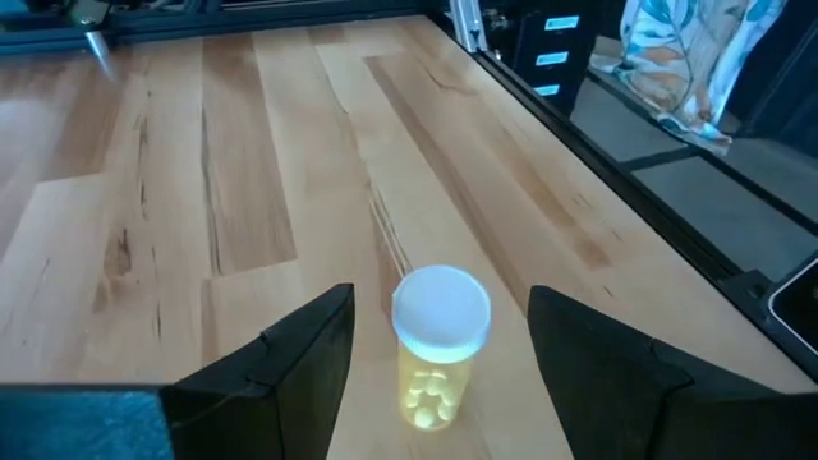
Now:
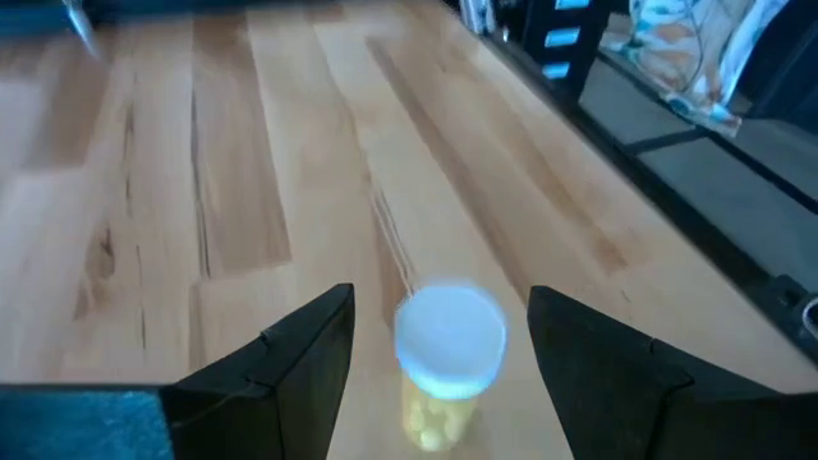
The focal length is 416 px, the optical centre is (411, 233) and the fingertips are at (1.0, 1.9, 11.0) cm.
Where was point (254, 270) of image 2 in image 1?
[262, 267]
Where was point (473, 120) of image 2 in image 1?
[468, 134]
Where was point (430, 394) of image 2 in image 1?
[424, 359]
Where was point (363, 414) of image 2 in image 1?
[362, 397]
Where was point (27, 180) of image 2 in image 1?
[47, 187]
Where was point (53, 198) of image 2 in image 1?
[71, 203]
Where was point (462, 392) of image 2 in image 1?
[453, 356]
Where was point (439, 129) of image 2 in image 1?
[434, 141]
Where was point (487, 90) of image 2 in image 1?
[481, 106]
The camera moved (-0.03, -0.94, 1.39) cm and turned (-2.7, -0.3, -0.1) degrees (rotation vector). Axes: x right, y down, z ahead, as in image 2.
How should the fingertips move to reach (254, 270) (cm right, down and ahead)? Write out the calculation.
Match in image 1: (262, 267)
Lens distortion: small
Corrected for the turn = (262, 267) rotated by (2.7, 0.3, 0.1) degrees = (265, 247)
Parallax in y = 247 - 270 = -23 px
Pixels from centre = 247 - 233 = 14 px
Depth = (focal length * move down - pixels from centre * move ahead) / parallax = (416 * (-0.94) - 14 * 1.39) / (-23) = (-391.04 - 19.46) / (-23) = -410.5 / (-23) = 17.8 cm
Right of the camera = (x - centre x) * depth / focal length = (254 - 411) * 17.8 / 416 = -6.7 cm
Down from the camera = (y - centre y) * depth / focal length = (270 - 233) * 17.8 / 416 = 1.6 cm
Offset = (right, down, depth) - fingertips = (-6.7, 1.6, 17.8) - (1.0, 1.9, 11.0) = (-7.7, -0.3, 6.8) cm
Between the fingers? no
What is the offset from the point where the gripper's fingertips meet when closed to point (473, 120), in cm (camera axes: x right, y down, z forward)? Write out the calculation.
Match in image 1: (468, 134)
Lens distortion: small
Corrected for the turn = (468, 134) rotated by (2.7, 0.3, 0.1) degrees = (471, 113)
Parallax in y = 113 - 120 = -7 px, too small to triangulate
Depth ~ 26.7 cm
Right of the camera = (x - centre x) * depth / focal length = (473 - 411) * 26.7 / 416 = 4.0 cm
Down from the camera = (y - centre y) * depth / focal length = (120 - 233) * 26.7 / 416 = -7.3 cm
Offset = (right, down, depth) - fingertips = (4.0, -7.3, 26.7) - (1.0, 1.9, 11.0) = (3.0, -9.2, 15.7) cm
Between the fingers? no
